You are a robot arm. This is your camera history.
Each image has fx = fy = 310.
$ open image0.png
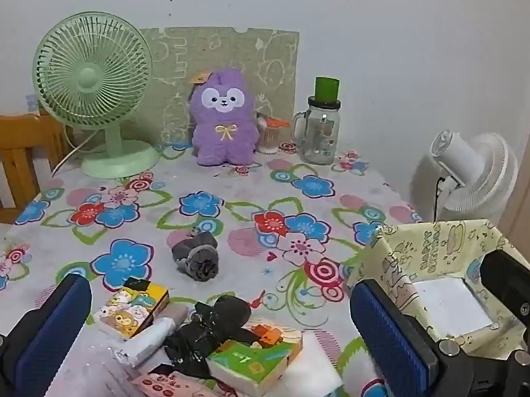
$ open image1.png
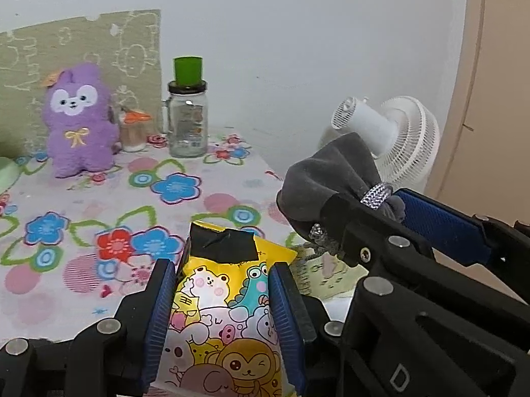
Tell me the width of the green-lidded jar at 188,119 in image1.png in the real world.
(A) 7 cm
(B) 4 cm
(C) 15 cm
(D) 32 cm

(A)

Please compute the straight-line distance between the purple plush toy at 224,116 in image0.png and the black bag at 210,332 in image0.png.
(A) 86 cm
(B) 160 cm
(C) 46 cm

(C)

